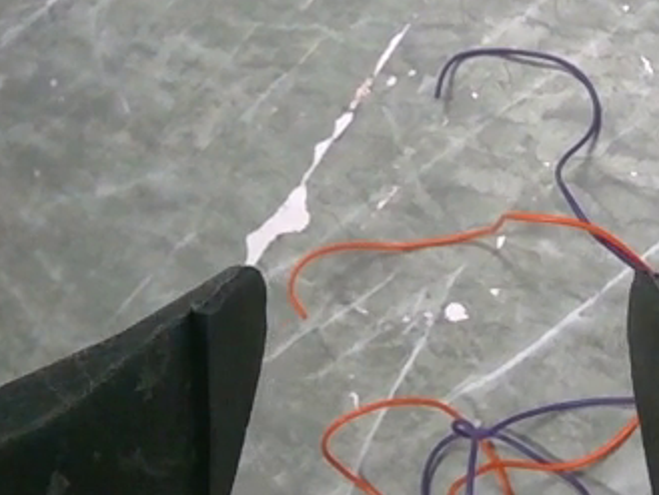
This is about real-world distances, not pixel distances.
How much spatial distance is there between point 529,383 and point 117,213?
195mm

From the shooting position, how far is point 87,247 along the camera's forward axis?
388 millimetres

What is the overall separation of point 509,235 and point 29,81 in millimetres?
255

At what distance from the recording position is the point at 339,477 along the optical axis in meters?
0.306

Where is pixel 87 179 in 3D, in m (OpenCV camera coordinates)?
(-0.103, -0.030, 0.398)

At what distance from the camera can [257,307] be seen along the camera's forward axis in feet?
0.501

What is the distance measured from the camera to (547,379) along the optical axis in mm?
279

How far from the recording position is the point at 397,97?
1.097 ft

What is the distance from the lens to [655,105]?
0.931ft

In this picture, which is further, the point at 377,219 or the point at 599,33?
the point at 377,219

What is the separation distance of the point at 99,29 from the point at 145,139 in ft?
0.231

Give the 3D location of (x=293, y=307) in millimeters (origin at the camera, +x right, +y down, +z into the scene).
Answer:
(-12, 22, 332)

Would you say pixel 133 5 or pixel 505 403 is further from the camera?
pixel 133 5

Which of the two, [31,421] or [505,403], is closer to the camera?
[31,421]

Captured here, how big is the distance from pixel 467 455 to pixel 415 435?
0.020m

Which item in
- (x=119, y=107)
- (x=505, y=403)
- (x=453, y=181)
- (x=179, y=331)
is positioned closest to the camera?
(x=179, y=331)

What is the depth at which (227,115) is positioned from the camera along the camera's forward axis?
372mm

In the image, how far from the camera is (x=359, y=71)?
1.136 ft

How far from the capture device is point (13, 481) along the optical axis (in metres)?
0.076

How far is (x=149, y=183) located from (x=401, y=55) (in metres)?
0.121

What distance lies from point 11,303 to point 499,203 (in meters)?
0.219

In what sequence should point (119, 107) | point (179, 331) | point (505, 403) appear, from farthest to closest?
point (119, 107) > point (505, 403) > point (179, 331)

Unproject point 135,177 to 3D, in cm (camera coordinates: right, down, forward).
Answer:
(-8.0, -3.1, 38.6)
